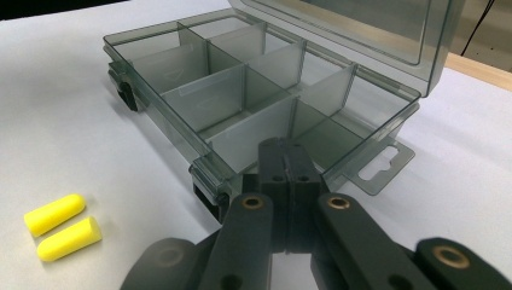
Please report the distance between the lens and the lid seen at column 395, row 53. ~15.3 cm.
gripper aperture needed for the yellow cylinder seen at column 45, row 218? ~1.1 cm.
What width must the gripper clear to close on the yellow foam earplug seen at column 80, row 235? ~1.1 cm.
